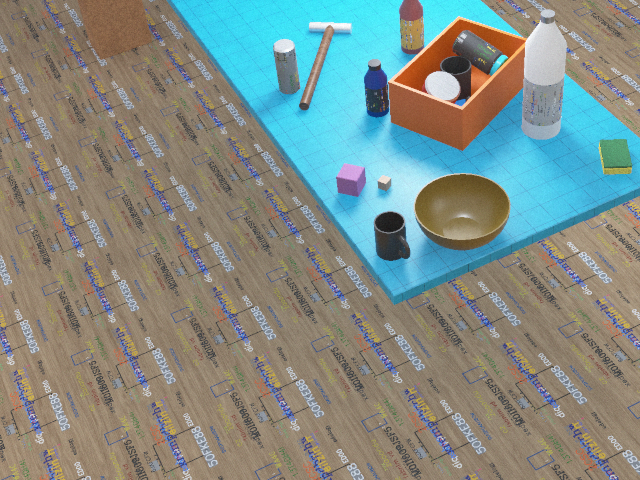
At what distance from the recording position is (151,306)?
348.3 cm

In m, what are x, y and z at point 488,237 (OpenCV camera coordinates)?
(0.340, -0.005, 2.210)

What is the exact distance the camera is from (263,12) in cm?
297.6

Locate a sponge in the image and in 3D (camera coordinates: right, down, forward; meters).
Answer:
(615,156), at (0.648, -0.183, 2.403)

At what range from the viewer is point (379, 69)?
253.6 cm

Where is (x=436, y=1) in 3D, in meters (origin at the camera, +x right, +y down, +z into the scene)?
(0.312, -0.638, 2.933)

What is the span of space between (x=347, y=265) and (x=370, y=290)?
134 millimetres

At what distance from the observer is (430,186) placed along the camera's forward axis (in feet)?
7.644

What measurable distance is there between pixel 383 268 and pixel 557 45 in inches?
23.90

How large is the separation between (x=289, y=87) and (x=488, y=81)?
0.503 metres

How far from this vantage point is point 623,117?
3.903 m

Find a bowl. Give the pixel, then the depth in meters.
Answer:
(462, 210), 2.354 meters

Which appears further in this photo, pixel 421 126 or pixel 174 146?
pixel 174 146

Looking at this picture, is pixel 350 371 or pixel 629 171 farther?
pixel 350 371

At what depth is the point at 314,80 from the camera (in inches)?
106.43

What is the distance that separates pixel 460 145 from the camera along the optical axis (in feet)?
8.184

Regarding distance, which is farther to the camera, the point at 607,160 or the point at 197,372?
the point at 197,372

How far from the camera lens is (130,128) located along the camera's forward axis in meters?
4.130

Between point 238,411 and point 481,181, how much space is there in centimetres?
118.8
